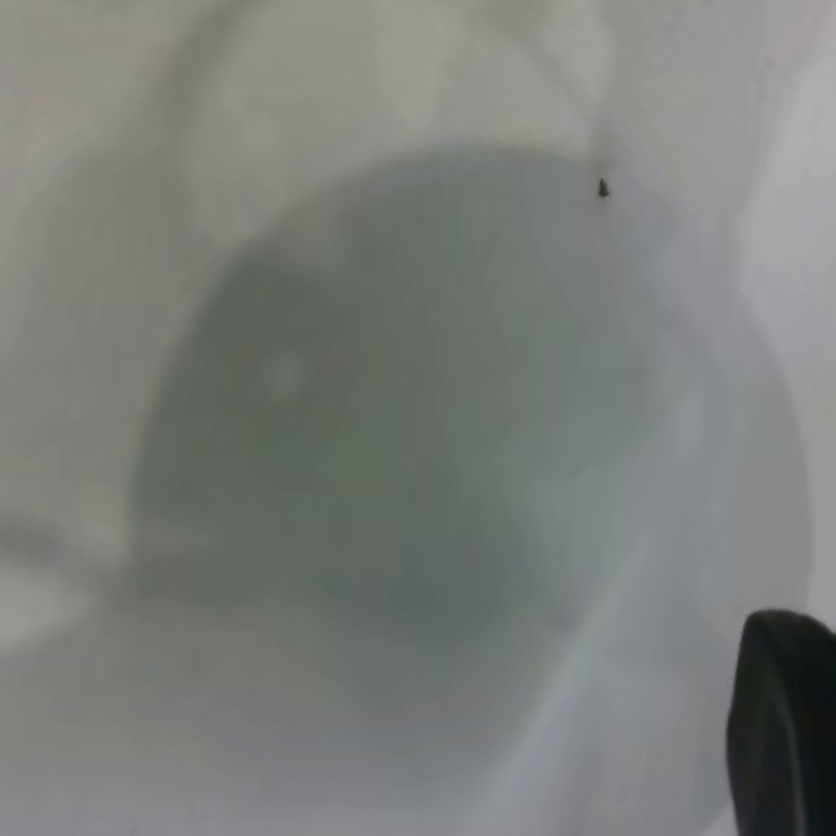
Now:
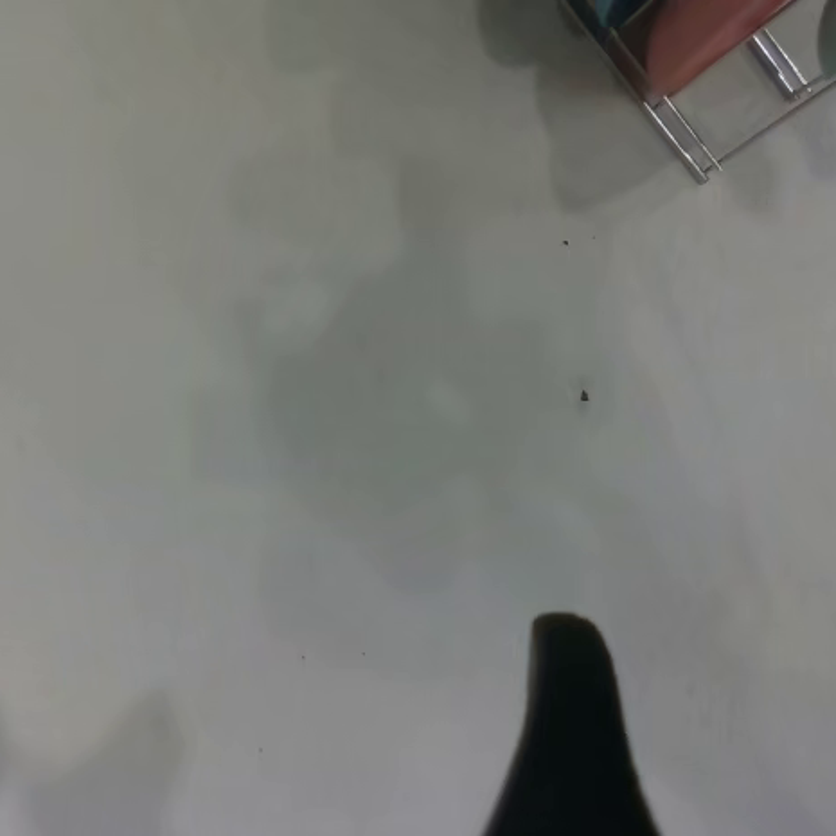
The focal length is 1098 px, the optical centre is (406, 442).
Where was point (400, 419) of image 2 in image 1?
[331, 236]
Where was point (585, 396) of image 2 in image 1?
[604, 189]
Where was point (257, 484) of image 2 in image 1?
[95, 363]
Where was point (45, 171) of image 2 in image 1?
out of view
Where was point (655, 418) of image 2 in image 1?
[693, 218]
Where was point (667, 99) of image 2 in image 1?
out of view
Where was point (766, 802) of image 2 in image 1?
hidden
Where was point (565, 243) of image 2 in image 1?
out of view
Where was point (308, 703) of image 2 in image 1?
[208, 725]
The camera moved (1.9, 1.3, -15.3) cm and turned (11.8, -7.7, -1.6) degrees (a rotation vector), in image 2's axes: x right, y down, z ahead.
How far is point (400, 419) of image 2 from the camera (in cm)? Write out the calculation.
In image 1: (331, 236)
Lens distortion: small
With the camera's turn undone = (331, 236) rotated by (-11.8, 7.7, 1.6) degrees = (482, 465)
Shift in x = 482 - 400 = 82 px
Pixels from centre = 482 - 406 = 76 px
Depth = (focal length * move right - pixels from centre * move ahead) / shift = (1098 * 1.9 - 76 * (-15.3)) / 82 = (2086.2 - (-1162.8)) / 82 = 3249 / 82 = 39.6 cm
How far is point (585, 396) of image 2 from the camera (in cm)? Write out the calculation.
In image 1: (604, 189)
Lens distortion: small
With the camera's turn undone = (604, 189) rotated by (-11.8, 7.7, 1.6) degrees = (758, 423)
Shift in x = 758 - 585 = 173 px
Pixels from centre = 758 - 406 = 352 px
Depth = (focal length * move right - pixels from centre * move ahead) / shift = (1098 * 1.9 - 352 * (-15.3)) / 173 = (2086.2 - (-5385.6)) / 173 = 7471.8 / 173 = 43.2 cm
